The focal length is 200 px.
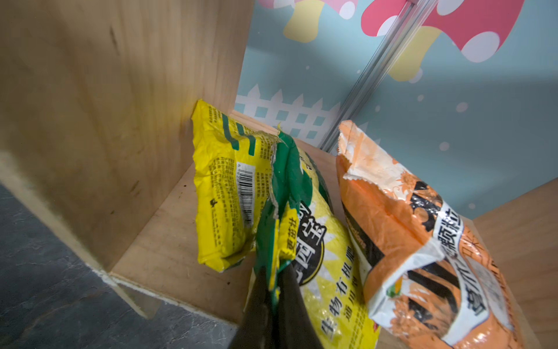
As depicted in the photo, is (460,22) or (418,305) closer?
(418,305)

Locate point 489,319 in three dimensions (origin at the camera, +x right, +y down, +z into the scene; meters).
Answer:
(0.121, 0.079, 0.109)

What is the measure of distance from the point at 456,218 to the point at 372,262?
0.102 m

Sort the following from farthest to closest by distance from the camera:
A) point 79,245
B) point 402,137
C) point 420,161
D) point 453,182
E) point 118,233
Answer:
point 402,137 > point 420,161 > point 453,182 > point 118,233 > point 79,245

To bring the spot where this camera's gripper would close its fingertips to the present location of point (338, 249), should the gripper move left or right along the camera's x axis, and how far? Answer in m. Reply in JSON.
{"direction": "right", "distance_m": 0.034}

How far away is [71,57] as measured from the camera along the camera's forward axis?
0.054m

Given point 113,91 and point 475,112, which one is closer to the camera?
point 113,91

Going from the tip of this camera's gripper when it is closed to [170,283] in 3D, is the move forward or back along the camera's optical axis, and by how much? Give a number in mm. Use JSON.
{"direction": "forward", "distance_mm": 30}

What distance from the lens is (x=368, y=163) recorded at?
148mm

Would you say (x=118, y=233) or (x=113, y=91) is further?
(x=118, y=233)

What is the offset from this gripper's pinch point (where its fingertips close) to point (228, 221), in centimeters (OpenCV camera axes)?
(-2.5, -2.6, 0.5)

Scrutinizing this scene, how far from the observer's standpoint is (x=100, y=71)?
0.064 meters

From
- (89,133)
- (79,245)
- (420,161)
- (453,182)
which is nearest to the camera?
(89,133)

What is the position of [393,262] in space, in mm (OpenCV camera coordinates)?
(57, 41, 93)

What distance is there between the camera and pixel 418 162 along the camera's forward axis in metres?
0.400

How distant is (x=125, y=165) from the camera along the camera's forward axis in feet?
0.305

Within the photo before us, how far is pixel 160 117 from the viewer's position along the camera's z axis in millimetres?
105

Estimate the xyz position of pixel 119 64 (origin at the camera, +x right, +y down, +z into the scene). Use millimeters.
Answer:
(-55, -35, 69)

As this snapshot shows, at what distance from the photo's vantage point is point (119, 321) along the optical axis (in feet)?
0.850

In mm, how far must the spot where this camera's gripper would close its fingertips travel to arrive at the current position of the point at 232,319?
57

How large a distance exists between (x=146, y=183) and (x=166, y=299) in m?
0.071

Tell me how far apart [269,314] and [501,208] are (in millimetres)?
360

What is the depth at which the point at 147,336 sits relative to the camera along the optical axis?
0.259 meters

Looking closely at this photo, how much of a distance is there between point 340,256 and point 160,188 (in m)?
0.125

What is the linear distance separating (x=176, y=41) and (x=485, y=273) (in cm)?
22.9

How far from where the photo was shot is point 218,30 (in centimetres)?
13.0

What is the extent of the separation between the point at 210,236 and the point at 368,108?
1.777ft
